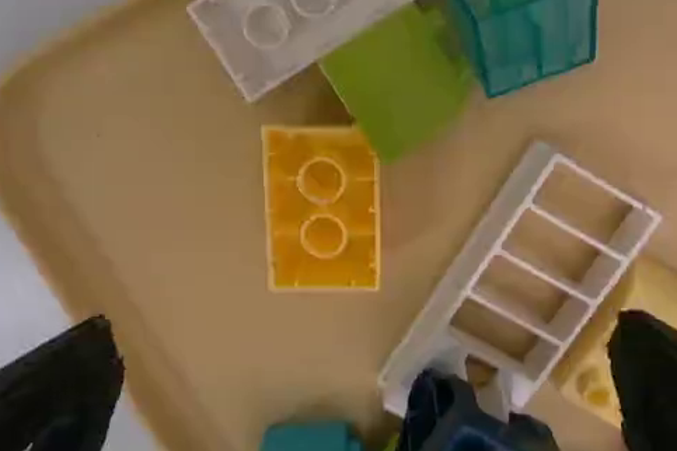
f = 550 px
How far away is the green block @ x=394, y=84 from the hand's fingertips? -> Around 0.070 meters, I'd say.
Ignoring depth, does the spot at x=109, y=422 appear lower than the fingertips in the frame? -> Yes.
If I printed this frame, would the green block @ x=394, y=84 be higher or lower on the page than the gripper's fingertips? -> In the frame, the green block @ x=394, y=84 appears higher than the gripper's fingertips.
